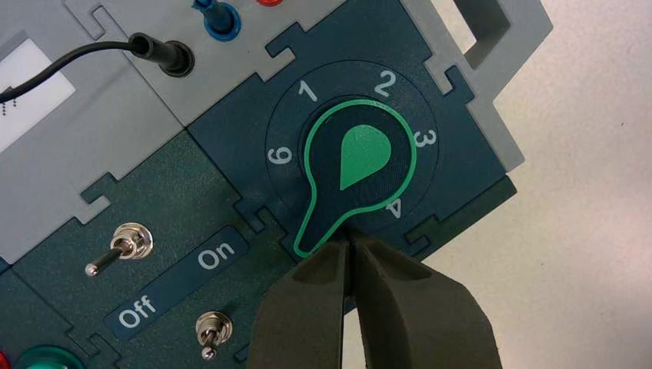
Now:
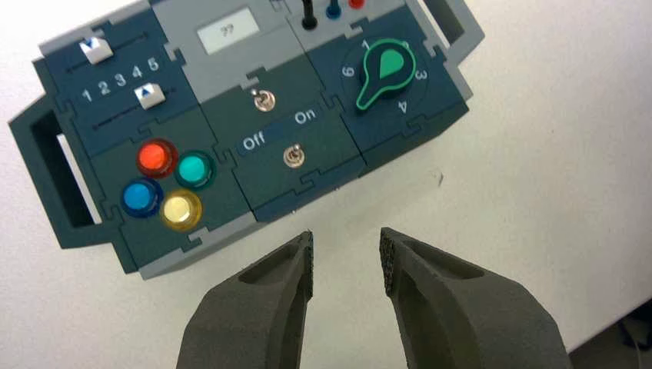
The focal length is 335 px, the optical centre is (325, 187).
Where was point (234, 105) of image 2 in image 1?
[76, 254]
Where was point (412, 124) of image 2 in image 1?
[414, 237]
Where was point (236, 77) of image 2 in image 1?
[63, 204]
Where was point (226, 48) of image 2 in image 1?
[21, 141]
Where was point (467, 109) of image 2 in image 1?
[513, 189]
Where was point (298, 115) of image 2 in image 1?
[203, 256]
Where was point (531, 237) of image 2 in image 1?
[578, 281]
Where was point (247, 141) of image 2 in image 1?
[125, 314]
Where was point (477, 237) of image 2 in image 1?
[505, 294]
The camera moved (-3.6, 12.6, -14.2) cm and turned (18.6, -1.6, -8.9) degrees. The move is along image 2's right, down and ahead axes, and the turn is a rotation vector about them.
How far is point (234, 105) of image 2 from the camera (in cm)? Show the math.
In image 1: (76, 254)
Lens distortion: small
Corrected for the turn = (76, 254) rotated by (-18.6, 1.6, 8.9) degrees = (48, 331)
Disparity in y = 331 - 105 = 226 px
Pixels from centre = 331 - 187 = 144 px
Depth = (focal length × move down - pixels from centre × move ahead) / disparity = (335 × 12.6 - 144 × (-14.2)) / 226 = (4221 - (-2044.8)) / 226 = 6265.8 / 226 = 27.7 cm
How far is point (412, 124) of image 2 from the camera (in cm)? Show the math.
In image 1: (414, 237)
Lens distortion: small
Corrected for the turn = (414, 237) rotated by (-18.6, 1.6, 8.9) degrees = (416, 375)
Disparity in y = 375 - 124 = 251 px
Pixels from centre = 375 - 187 = 188 px
Depth = (focal length × move down - pixels from centre × move ahead) / disparity = (335 × 12.6 - 188 × (-14.2)) / 251 = (4221 - (-2669.6)) / 251 = 6890.6 / 251 = 27.5 cm
